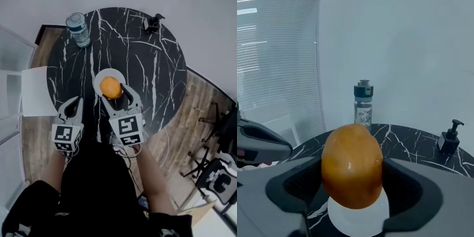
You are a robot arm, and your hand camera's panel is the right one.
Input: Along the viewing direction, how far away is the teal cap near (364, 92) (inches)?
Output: around 12.7 inches
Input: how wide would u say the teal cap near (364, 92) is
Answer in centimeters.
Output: around 6.5 centimeters
